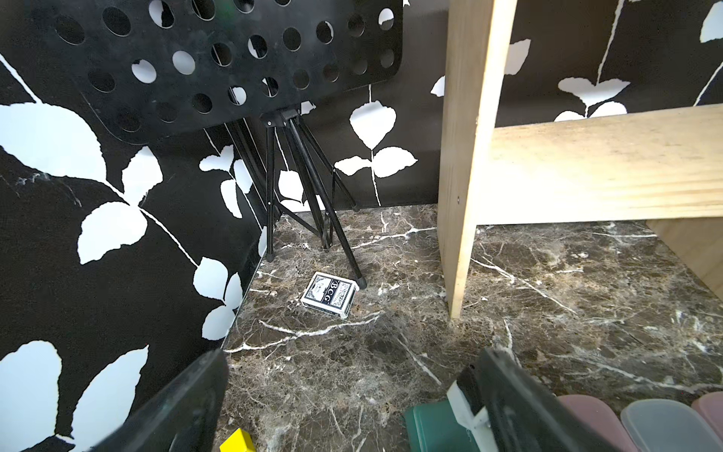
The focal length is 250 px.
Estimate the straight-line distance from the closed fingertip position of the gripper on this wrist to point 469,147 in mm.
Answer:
228

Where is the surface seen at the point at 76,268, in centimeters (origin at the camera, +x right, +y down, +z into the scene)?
(-33.4, 5.5, 30.3)

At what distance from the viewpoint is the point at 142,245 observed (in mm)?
377

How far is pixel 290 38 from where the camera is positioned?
32.6cm

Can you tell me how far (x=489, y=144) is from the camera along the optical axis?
0.752 ft

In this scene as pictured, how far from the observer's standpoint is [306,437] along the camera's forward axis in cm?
33.9

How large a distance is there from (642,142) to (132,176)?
690mm

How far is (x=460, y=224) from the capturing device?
30.9 cm

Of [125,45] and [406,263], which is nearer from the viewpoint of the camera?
[125,45]

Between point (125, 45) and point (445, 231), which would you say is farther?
point (445, 231)

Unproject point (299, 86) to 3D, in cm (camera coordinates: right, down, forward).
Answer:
(-7.8, -17.5, 35.5)

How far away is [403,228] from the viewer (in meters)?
0.59

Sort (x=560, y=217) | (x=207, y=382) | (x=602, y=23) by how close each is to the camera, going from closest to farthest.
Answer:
(x=207, y=382)
(x=560, y=217)
(x=602, y=23)

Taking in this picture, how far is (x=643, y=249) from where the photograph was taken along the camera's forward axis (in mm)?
449

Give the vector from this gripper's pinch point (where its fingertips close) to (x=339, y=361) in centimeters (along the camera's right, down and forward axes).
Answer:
(-2.5, 16.0, 30.6)

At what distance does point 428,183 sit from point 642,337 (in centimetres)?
42.8

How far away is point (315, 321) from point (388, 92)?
0.44 meters

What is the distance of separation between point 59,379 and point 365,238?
482 millimetres

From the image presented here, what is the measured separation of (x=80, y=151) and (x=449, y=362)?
0.56 m

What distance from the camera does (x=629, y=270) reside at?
42.6 centimetres

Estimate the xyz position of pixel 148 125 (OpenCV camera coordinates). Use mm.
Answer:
(-262, -111, 322)

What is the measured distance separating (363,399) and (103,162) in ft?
1.53

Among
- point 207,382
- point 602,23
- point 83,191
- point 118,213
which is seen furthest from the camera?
point 602,23

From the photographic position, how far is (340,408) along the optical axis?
0.36 m

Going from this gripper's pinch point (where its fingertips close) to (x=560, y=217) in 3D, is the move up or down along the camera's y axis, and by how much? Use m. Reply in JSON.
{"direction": "up", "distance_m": 0.052}

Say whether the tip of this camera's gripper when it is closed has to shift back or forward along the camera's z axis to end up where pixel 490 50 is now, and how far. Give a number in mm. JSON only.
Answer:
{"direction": "forward", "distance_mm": 90}

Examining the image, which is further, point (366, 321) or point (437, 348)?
point (366, 321)
